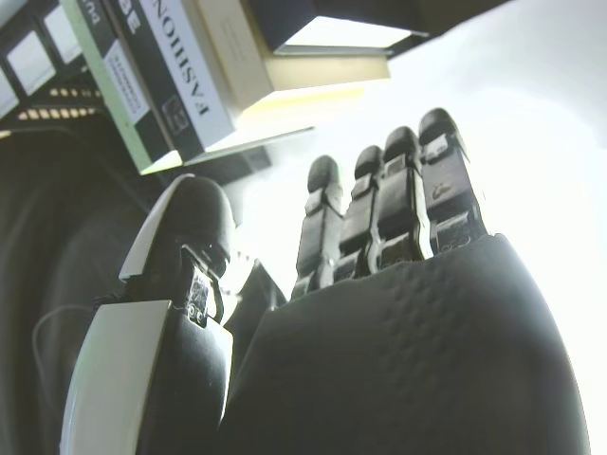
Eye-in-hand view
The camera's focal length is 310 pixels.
Can you tell how far the spot at (177, 29) is from the camera?
Answer:
It's 6.7 in away.
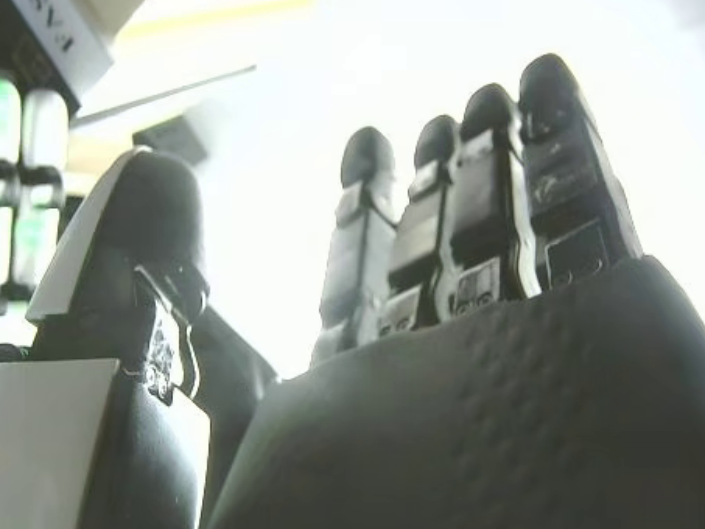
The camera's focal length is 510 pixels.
Can you tell how far the spot at (469, 42) is from the camera?
Answer:
It's 17.4 in away.
